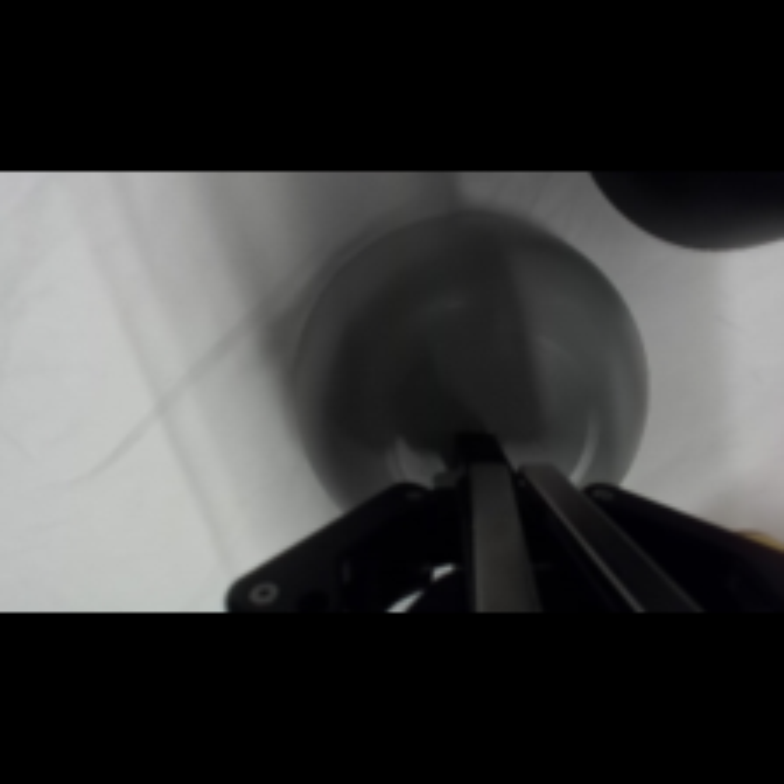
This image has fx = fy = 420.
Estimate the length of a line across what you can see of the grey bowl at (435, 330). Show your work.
True span ≈ 14.8 cm
Opposite edges: (298, 370), (639, 339)
Apparent span = √((639 − 298)² + (370 − 339)²) = 342 px
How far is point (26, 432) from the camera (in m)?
0.22
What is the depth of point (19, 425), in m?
0.22
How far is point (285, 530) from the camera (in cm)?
24.5
